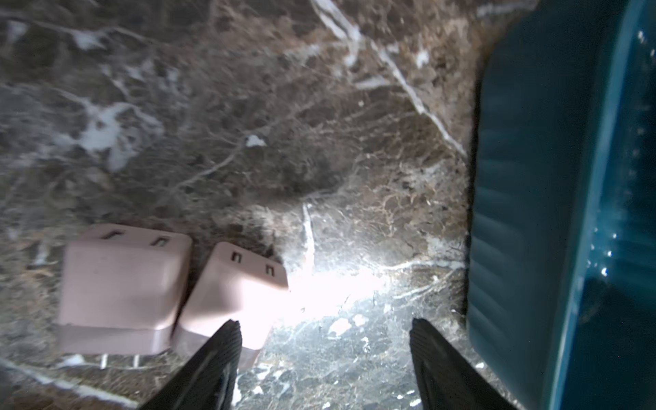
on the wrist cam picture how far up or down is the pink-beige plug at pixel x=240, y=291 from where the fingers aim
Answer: Up by 0.8 centimeters
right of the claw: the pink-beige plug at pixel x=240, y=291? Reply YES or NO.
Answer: NO
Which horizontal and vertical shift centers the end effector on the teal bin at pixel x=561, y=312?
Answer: Right by 9.9 centimeters / up by 0.6 centimeters
